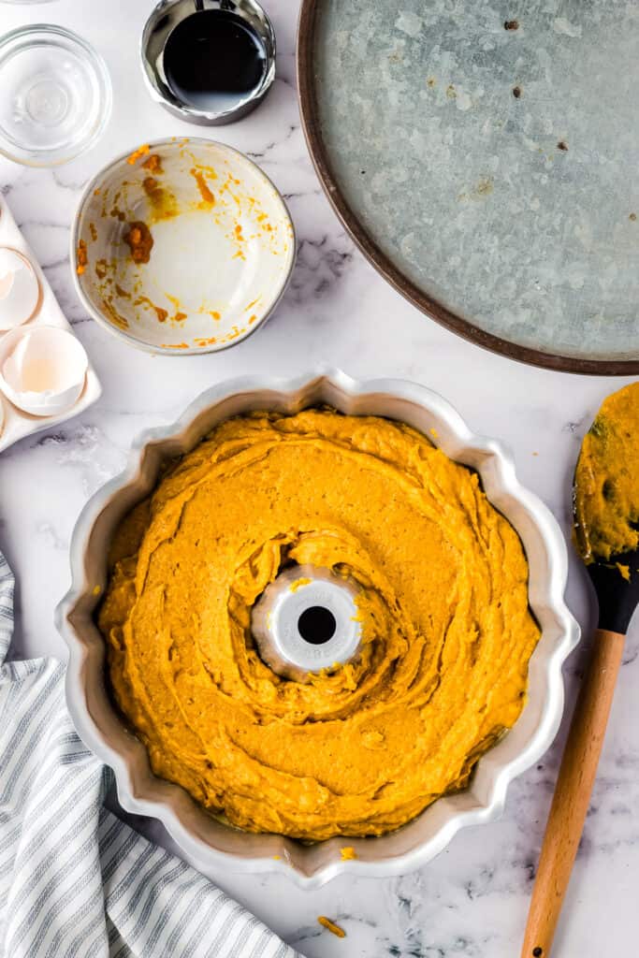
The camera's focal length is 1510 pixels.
The pumpkin cake batter near (401,601) to the dark liquid in bowl near (213,61), how far? [inches] Round it. Number only.
12
What's the spatial distance between pixel (25,762) and pixel (160,700)? [inches] Round it. Number only.
4
Find the real distance, not the image one, between pixel (7,376) and pixel (267,194). [inches] Round it. Number only.
7
Estimate the camera's range to the dark liquid in bowl near (213,61). [inches] Round it. Number only.
32
Distance of the pumpkin cake batter near (401,601) from the lens? [inches] Round it. Number only.
30
From the camera, how far is pixel (160,700)? [inches] Round it. Number only.
30
Compute the depth of pixel (25,762) in camera coordinates. [inches] Round it. Number only.
32
Pixel (7,376) — depth? [inches] Round it. Number only.
32
